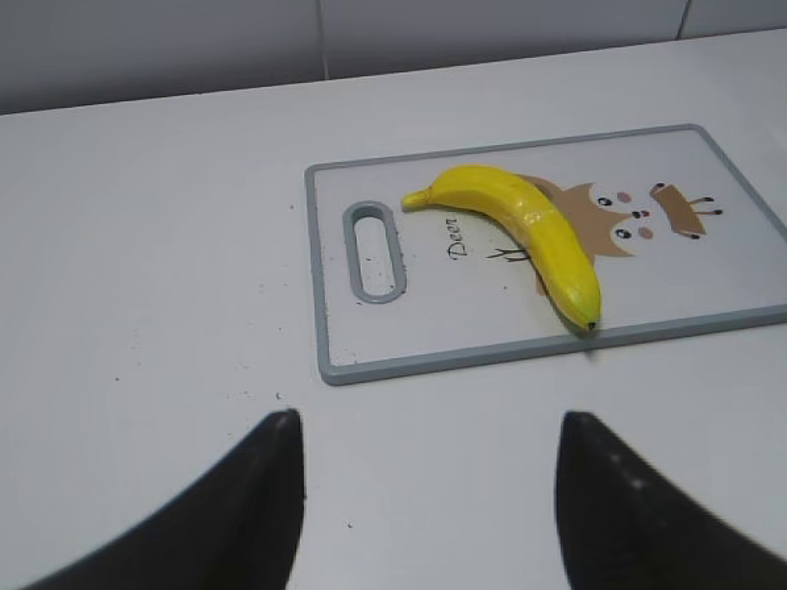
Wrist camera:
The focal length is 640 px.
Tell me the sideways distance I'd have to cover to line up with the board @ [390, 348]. Left: 2.3 centimeters
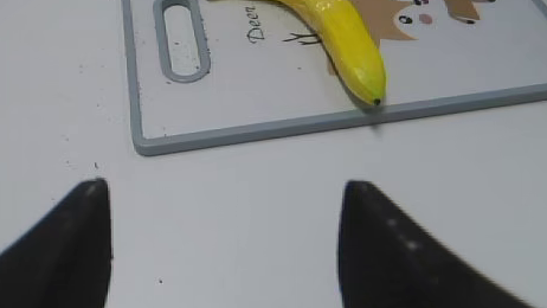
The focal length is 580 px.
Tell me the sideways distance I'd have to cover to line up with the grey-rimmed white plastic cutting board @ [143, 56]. Left: 6.3 centimeters
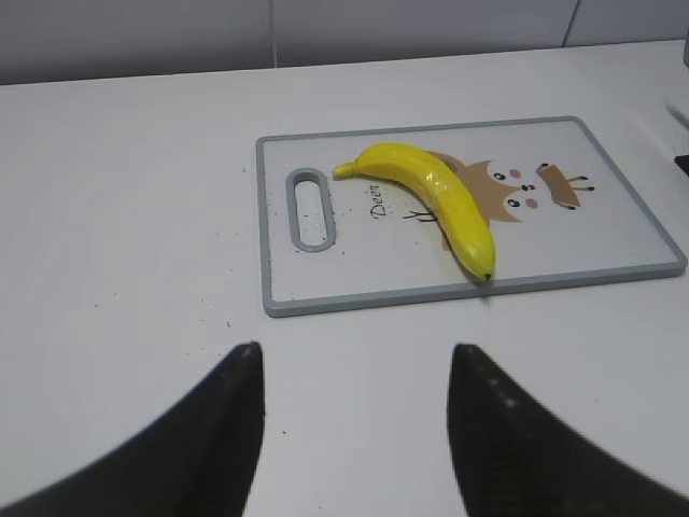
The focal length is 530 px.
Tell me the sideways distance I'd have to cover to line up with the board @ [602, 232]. Right: 22.7 centimeters
